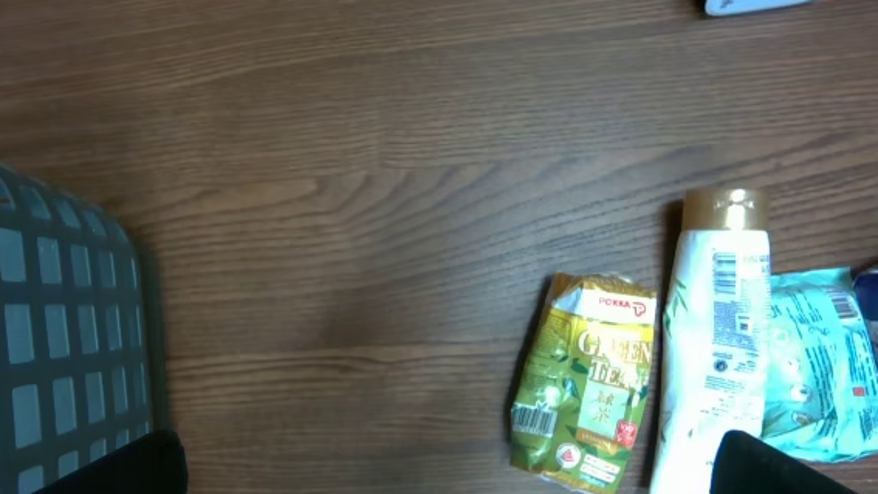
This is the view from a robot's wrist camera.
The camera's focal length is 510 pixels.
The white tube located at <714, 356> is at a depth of 0.310 meters.
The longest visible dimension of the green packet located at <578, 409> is 0.127 meters.
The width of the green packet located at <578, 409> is 0.075 meters.
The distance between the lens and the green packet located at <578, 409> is 0.316 meters.
